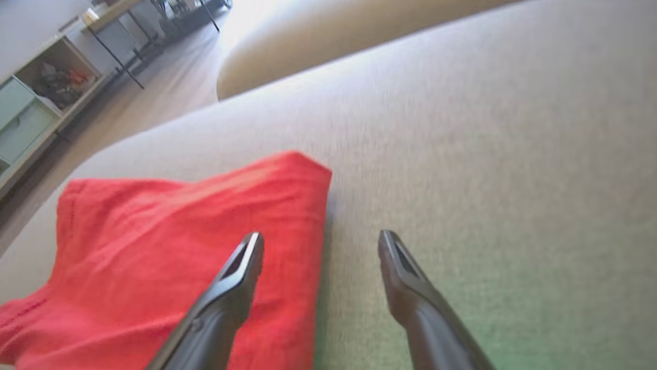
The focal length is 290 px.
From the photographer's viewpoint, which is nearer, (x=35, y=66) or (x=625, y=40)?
(x=625, y=40)

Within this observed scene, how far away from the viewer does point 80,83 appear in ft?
6.762

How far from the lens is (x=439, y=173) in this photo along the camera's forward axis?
6.29 inches

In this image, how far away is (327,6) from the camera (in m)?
0.500

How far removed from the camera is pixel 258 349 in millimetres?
105

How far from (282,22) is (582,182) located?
21.00 inches

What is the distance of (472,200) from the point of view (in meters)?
0.143

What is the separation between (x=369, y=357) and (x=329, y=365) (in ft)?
0.061

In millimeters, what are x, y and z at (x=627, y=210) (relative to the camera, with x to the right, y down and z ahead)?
(122, 10, 116)

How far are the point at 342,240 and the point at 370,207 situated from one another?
25 mm

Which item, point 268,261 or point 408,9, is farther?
point 408,9

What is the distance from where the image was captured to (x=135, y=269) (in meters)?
0.137

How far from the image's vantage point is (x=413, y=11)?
437mm

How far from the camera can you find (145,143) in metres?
0.366

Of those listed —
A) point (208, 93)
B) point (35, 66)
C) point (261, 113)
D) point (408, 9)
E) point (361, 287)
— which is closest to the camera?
point (361, 287)

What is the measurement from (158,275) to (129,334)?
2.9 cm

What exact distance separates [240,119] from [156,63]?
2.579m

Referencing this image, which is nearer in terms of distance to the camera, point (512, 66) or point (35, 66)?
point (512, 66)

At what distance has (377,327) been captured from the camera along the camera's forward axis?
120mm

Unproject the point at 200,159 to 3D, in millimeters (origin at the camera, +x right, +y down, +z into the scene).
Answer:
(-122, -25, 272)

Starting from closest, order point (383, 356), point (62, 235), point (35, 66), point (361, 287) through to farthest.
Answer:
point (383, 356) < point (361, 287) < point (62, 235) < point (35, 66)

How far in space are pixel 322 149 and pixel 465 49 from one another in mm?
136

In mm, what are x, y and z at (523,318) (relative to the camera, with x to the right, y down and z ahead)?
(74, 51, 105)
